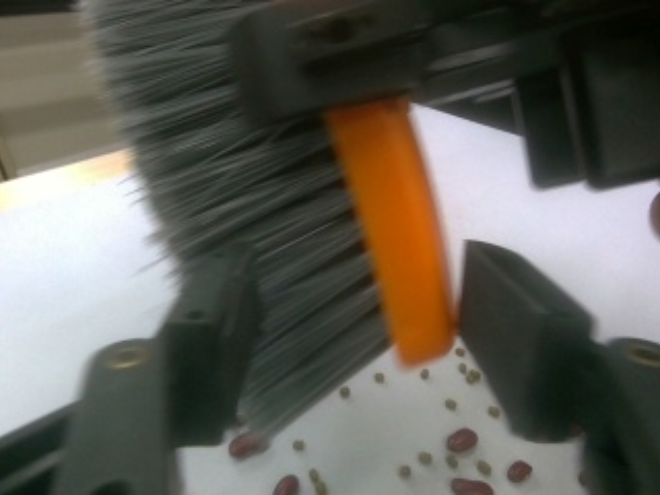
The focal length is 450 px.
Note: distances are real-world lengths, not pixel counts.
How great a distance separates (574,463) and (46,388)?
9.53 inches

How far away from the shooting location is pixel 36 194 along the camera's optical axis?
0.386m

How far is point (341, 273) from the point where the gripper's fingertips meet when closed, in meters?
0.008

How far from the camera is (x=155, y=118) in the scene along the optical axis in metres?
0.111

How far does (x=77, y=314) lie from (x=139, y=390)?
212mm

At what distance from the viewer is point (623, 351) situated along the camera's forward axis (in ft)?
0.266

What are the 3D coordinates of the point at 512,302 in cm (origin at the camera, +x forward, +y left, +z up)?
(9.5, -3.8, -1.1)

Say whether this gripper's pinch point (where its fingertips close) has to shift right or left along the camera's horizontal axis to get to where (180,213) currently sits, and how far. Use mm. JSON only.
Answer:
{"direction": "left", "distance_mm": 44}

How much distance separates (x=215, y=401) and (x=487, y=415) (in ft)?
0.532

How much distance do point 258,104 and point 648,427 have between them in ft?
0.258

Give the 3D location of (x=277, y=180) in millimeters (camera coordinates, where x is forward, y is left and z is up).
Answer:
(104, 12, 16)

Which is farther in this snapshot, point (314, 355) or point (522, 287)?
point (314, 355)

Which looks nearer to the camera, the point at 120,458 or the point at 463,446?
the point at 120,458

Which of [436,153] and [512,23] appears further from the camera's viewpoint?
[436,153]

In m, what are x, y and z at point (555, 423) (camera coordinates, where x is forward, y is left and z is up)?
(0.090, -0.045, -0.035)

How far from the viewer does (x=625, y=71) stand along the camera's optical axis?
0.067 metres

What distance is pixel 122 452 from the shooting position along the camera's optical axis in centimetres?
6.1

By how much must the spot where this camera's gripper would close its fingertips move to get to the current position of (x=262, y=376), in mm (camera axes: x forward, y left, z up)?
(8, 24, -28)

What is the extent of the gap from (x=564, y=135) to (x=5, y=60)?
1.456m

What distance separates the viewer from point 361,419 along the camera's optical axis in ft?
0.673

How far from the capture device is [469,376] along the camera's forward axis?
226mm

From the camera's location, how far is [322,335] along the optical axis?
123 millimetres

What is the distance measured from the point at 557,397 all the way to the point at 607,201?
363 millimetres

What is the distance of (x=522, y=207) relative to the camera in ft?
1.227

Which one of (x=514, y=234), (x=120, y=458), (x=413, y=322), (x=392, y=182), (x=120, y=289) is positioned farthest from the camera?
(x=514, y=234)

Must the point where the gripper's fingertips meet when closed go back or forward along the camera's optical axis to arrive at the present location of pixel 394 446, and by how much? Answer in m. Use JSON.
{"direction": "forward", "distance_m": 0.081}

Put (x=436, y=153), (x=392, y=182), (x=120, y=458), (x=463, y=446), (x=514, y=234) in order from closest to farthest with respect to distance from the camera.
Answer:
(x=120, y=458)
(x=392, y=182)
(x=463, y=446)
(x=514, y=234)
(x=436, y=153)
